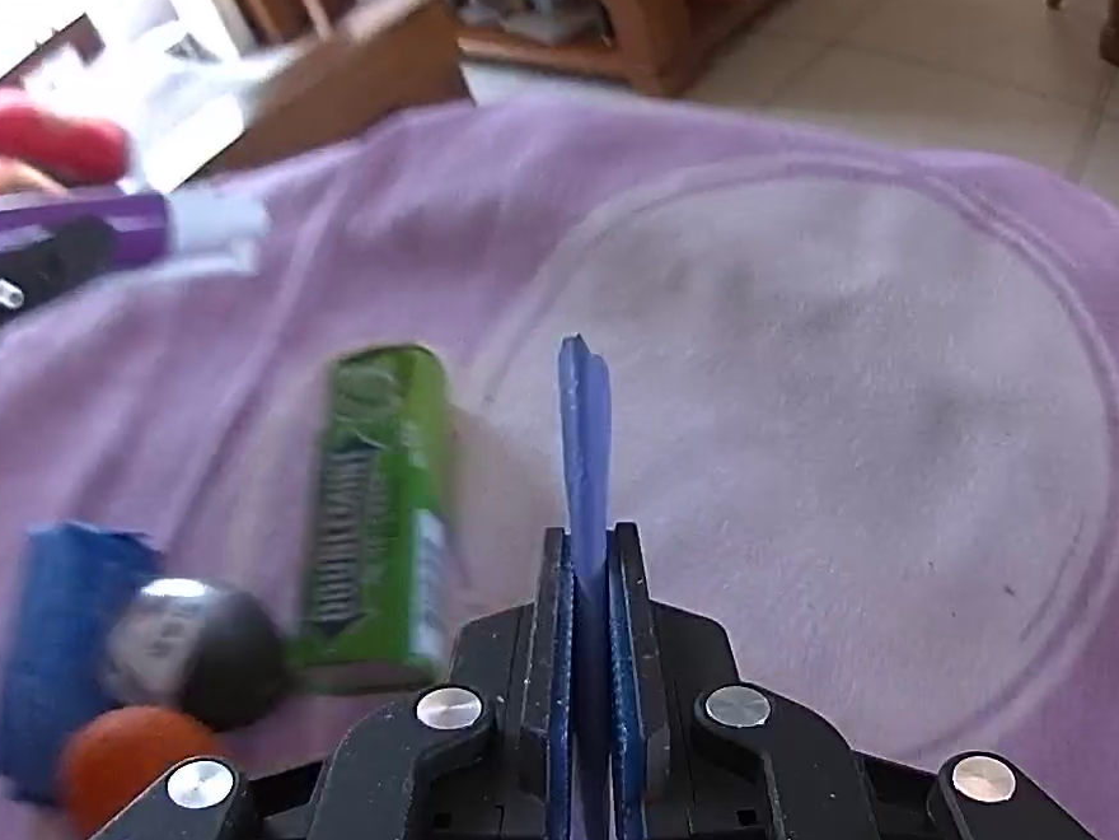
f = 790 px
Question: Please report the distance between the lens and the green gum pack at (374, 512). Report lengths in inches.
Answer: Somewhere near 6.3 in.

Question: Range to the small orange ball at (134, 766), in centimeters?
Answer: 11.8 cm from the camera.

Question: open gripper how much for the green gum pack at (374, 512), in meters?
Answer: The green gum pack at (374, 512): about 0.031 m.

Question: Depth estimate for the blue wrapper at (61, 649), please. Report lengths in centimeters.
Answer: 14.6 cm.

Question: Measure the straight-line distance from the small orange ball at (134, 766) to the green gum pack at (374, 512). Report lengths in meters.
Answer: roughly 0.074 m

